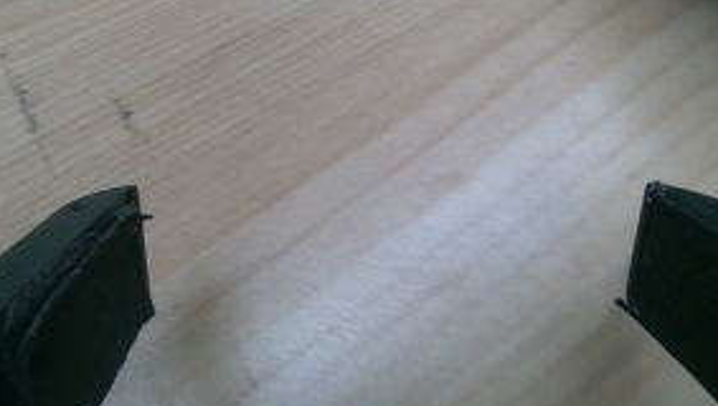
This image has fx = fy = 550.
Is pixel 523,348 nearer than 80 millimeters to the camera or not? -> no
In three-dimensional space, how far apart are pixel 140,148 and pixel 214,216, in millimeters? Tell me briefly. -> 27 millimeters
depth of pixel 214,216
Answer in millimeters. Tell me briefly. -> Looks like 122 millimeters.
